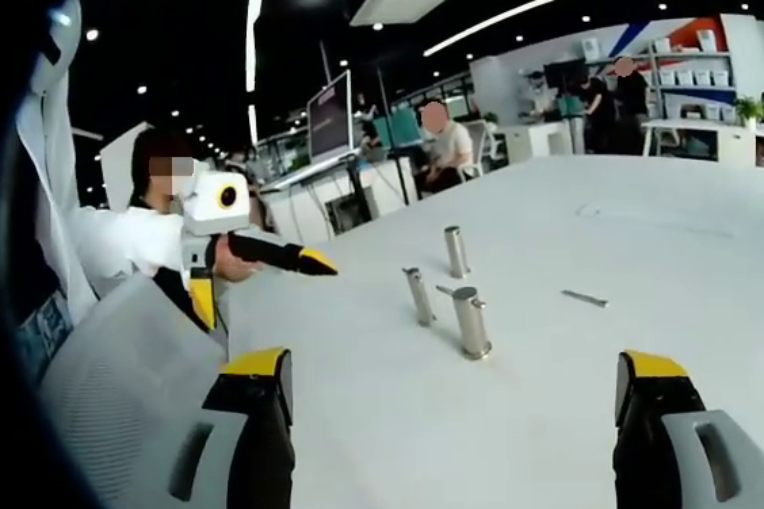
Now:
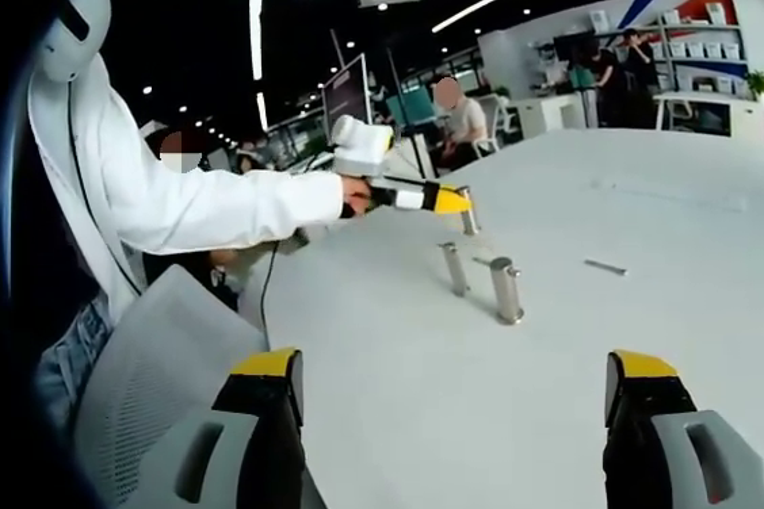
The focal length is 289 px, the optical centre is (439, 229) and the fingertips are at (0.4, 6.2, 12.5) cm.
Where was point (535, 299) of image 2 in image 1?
[505, 333]
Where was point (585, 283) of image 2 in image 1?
[562, 315]
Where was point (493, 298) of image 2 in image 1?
[458, 330]
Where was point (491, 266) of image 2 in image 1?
[454, 296]
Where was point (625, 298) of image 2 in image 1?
[605, 328]
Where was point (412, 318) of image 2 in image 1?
[371, 348]
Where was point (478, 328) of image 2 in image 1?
[443, 361]
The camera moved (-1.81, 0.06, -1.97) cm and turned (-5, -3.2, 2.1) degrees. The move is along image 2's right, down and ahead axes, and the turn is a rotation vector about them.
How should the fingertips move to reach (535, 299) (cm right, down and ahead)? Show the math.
In image 1: (505, 333)
Lens distortion: too large to triangulate
Estimated depth ≈ 27.2 cm
Right of the camera ≈ 9.6 cm
Down from the camera ≈ 7.1 cm
Offset = (right, down, depth) - fingertips = (9.6, 7.1, 27.2) - (0.4, 6.2, 12.5) = (9.2, 0.9, 14.7) cm
Between the fingers? no
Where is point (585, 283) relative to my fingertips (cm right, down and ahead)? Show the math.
In image 1: (562, 315)
Lens distortion: too large to triangulate
Estimated depth ≈ 26.9 cm
Right of the camera ≈ 15.2 cm
Down from the camera ≈ 5.6 cm
Offset = (right, down, depth) - fingertips = (15.2, 5.6, 26.9) - (0.4, 6.2, 12.5) = (14.8, -0.6, 14.4) cm
Between the fingers? no
